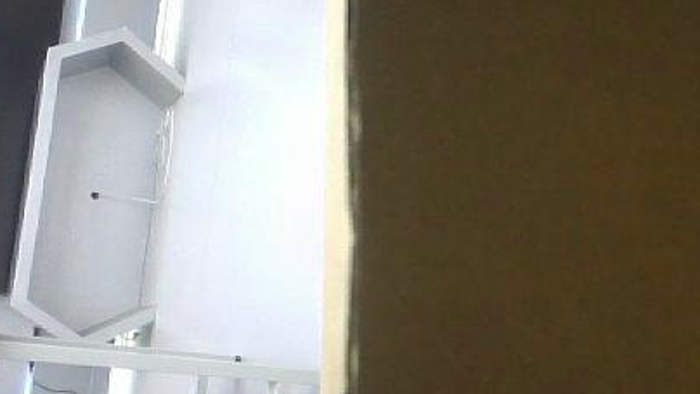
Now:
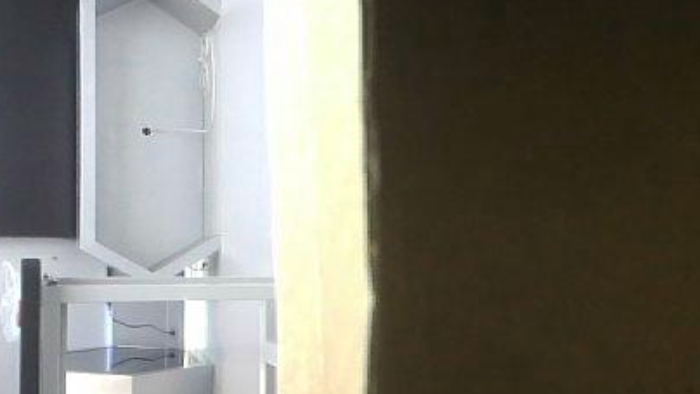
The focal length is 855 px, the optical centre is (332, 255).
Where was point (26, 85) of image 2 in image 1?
out of view
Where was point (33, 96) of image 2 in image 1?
out of view
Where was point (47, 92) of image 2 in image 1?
out of view
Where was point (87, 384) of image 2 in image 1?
out of view
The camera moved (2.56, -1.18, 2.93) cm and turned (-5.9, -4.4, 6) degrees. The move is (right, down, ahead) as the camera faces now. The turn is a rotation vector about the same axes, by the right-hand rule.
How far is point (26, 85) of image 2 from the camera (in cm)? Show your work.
In image 1: out of view, so can't triangulate
Estimated depth: about 399.7 cm
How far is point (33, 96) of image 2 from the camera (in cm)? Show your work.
In image 1: out of view, so can't triangulate
Estimated depth: about 400.4 cm
